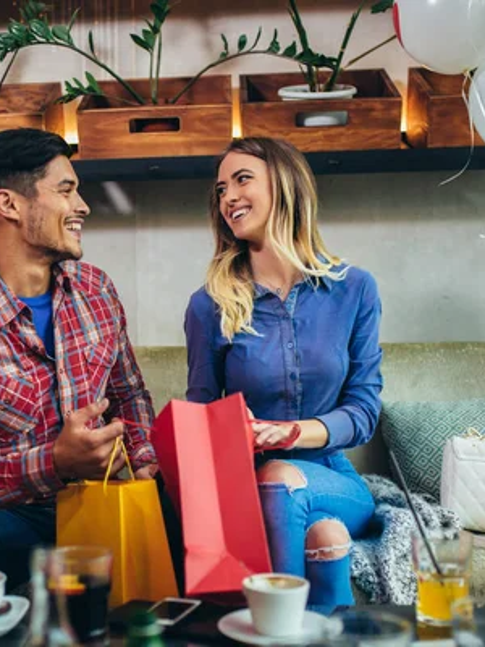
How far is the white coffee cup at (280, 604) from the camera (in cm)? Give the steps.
Edge pixels: (242, 589), (309, 589)
Real span ≈ 8.2 cm
Span in the image = 309 − 242 = 67 px
Focal length ≈ 840 px
Depth = focal length × real span / span in the image = 840 × 8.2 / 67 = 102.8 cm
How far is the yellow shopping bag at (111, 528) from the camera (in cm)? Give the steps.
Edge pixels: (114, 480), (115, 607)
Real span ≈ 21.8 cm
Span in the image = √((115 − 114)² + (607 − 480)²) = 127 px
Depth = focal length × real span / span in the image = 840 × 21.8 / 127 = 144.2 cm
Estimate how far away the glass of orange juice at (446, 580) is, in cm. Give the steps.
Edge pixels: (442, 531), (442, 626)
Real span ≈ 12.1 cm
Span in the image = 626 − 531 = 95 px
Depth = focal length × real span / span in the image = 840 × 12.1 / 95 = 107.0 cm
